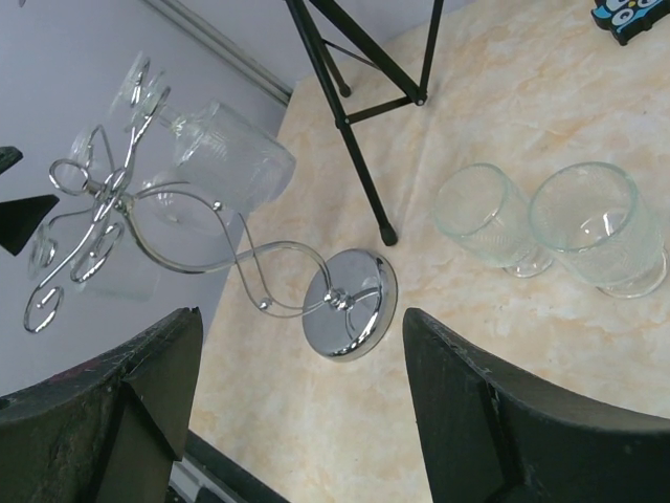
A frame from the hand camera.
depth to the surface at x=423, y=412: 0.12 m
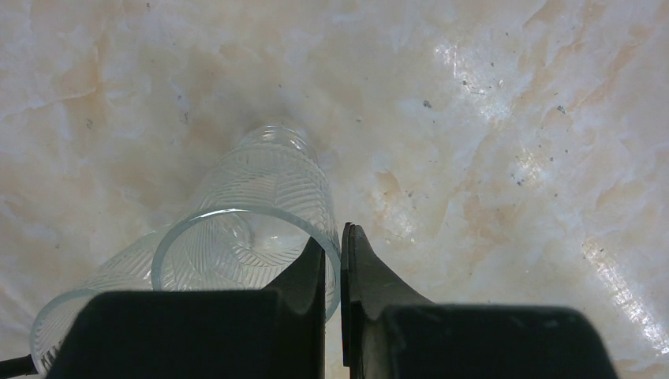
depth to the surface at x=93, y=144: 0.23 m
